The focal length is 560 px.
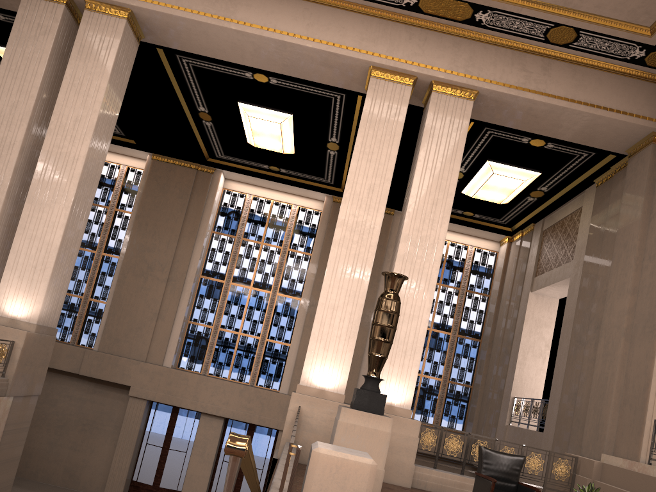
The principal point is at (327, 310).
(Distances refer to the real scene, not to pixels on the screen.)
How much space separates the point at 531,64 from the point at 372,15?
2.69 meters

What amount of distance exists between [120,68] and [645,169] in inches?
347

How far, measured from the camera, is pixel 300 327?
15445 mm

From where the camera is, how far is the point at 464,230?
16.2 meters

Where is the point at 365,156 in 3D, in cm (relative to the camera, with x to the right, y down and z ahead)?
(60, -247, 903)

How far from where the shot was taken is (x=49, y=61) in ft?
29.8

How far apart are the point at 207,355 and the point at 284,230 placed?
421cm

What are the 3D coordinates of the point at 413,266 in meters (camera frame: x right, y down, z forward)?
(1.34, -0.70, 8.83)

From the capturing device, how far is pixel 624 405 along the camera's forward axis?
8.59 meters

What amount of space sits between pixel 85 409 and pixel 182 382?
9.44ft

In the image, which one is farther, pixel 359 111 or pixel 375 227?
pixel 359 111

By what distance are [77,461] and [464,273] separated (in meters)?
11.9

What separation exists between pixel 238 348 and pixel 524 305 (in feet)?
25.3

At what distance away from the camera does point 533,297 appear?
45.1 ft

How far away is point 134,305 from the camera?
1526 cm

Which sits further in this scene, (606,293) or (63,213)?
(606,293)

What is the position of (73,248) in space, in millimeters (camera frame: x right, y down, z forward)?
(-4122, -1005, 9159)

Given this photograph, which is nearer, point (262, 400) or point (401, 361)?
point (401, 361)

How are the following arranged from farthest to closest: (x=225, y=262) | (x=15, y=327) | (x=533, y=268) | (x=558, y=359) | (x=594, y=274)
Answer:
(x=225, y=262)
(x=533, y=268)
(x=558, y=359)
(x=594, y=274)
(x=15, y=327)

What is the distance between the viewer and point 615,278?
31.0 feet

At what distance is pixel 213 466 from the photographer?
14941 millimetres

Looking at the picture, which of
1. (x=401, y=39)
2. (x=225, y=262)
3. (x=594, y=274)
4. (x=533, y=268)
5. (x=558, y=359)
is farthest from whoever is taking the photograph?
(x=225, y=262)

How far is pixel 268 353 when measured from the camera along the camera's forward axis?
15.9 m
